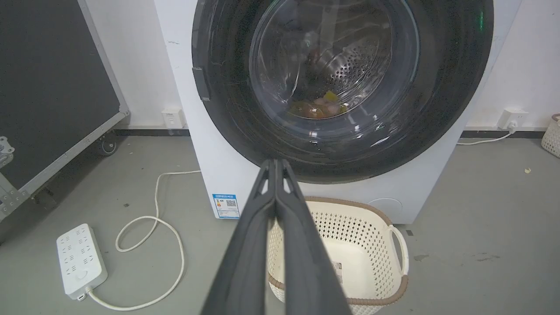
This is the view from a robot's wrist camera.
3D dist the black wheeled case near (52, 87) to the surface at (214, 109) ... 755 mm.
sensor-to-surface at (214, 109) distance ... 422 mm.
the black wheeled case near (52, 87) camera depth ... 717 mm.
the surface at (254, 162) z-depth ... 489 mm.
